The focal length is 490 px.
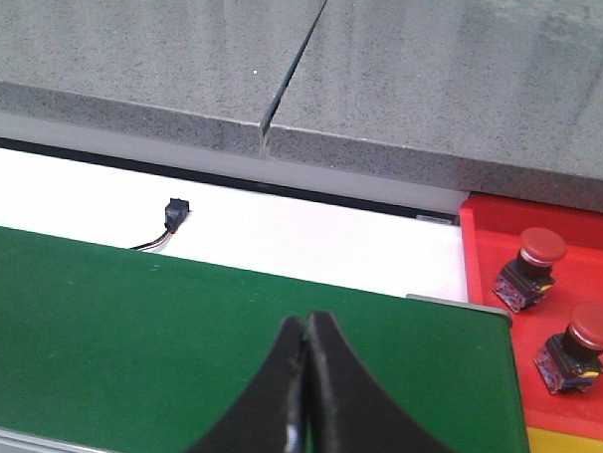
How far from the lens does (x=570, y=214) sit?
0.499 meters

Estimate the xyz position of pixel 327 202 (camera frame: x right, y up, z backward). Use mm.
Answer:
(30, 27, -557)

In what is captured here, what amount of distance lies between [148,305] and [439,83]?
1.386 feet

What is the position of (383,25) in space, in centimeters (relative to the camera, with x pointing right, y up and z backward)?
(11.8, 28.8, -70.3)

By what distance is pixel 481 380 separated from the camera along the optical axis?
1.071 ft

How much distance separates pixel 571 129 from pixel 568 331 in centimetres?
25.3

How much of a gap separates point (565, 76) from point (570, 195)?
22.6cm

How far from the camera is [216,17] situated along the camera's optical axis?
2.219ft

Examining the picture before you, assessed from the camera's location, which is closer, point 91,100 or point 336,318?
point 336,318

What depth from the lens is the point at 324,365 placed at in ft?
0.295

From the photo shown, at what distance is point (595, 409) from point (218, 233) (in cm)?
36.3

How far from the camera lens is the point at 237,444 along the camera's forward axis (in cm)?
6.7

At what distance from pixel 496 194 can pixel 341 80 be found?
0.706 ft

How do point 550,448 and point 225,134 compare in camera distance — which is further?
point 225,134

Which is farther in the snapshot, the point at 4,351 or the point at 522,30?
the point at 522,30

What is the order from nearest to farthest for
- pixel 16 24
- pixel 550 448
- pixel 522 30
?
pixel 550 448, pixel 16 24, pixel 522 30

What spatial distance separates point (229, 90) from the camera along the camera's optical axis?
530 millimetres

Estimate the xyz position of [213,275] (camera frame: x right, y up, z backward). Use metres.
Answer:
(-0.067, -0.037, -0.372)

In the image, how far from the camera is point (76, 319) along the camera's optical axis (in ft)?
1.109

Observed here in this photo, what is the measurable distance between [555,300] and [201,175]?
1.278 ft

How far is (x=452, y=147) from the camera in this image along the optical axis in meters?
0.480

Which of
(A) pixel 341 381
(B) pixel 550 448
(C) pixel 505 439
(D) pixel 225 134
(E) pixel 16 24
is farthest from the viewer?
(E) pixel 16 24

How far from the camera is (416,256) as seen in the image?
0.501 m
